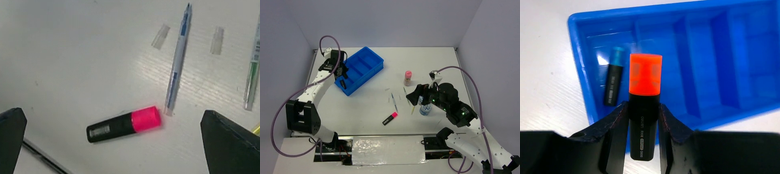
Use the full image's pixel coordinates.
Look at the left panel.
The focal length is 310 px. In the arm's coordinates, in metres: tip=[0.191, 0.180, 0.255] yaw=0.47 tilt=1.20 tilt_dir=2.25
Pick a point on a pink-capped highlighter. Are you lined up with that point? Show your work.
Pink-capped highlighter: at (124, 124)
Spot straight below the gripper: (220, 144)
Gap right in the picture: about -0.112 m
Gap up in the picture: about 0.027 m
Picture right, in the arm's axes = (cos(yaw), sin(yaw)) = (cos(0.47), sin(0.47)) = (0.892, 0.453)
Picture up, in the arm's axes = (-sin(yaw), cos(yaw)) = (-0.453, 0.892)
Move = gap right * picture right + gap up * picture up = -0.112 * (0.892, 0.453) + 0.027 * (-0.453, 0.892) = (-0.112, -0.027) m
Target = tip + move = (0.191, 0.180) + (-0.112, -0.027) = (0.079, 0.153) m
Length of the move = sqrt((-0.112)^2 + (-0.027)^2) = 0.115 m
Lined up (within 0.02 m)? 0.115 >= 0.02, so no
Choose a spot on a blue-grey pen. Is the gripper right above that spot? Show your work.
Blue-grey pen: at (178, 57)
Spot straight below the gripper: (220, 144)
Gap right in the picture: about -0.041 m
Gap up in the picture: about 0.107 m
Picture right, in the arm's axes = (cos(yaw), sin(yaw)) = (cos(0.47), sin(0.47)) = (0.892, 0.453)
Picture up, in the arm's axes = (-sin(yaw), cos(yaw)) = (-0.453, 0.892)
Move = gap right * picture right + gap up * picture up = -0.041 * (0.892, 0.453) + 0.107 * (-0.453, 0.892) = (-0.085, 0.077) m
Target = tip + move = (0.191, 0.180) + (-0.085, 0.077) = (0.106, 0.257) m
Length of the move = sqrt((-0.085)^2 + 0.077^2) = 0.115 m
Lined up (within 0.02 m)? 0.115 >= 0.02, so no
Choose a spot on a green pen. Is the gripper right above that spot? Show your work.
Green pen: at (257, 47)
Spot straight below the gripper: (220, 144)
Gap right in the picture: about 0.051 m
Gap up in the picture: about 0.104 m
Picture right, in the arm's axes = (cos(yaw), sin(yaw)) = (cos(0.47), sin(0.47)) = (0.892, 0.453)
Picture up, in the arm's axes = (-sin(yaw), cos(yaw)) = (-0.453, 0.892)
Move = gap right * picture right + gap up * picture up = 0.051 * (0.892, 0.453) + 0.104 * (-0.453, 0.892) = (-0.002, 0.116) m
Target = tip + move = (0.191, 0.180) + (-0.002, 0.116) = (0.189, 0.296) m
Length of the move = sqrt((-0.002)^2 + 0.116^2) = 0.116 m
Lined up (within 0.02 m)? 0.116 >= 0.02, so no
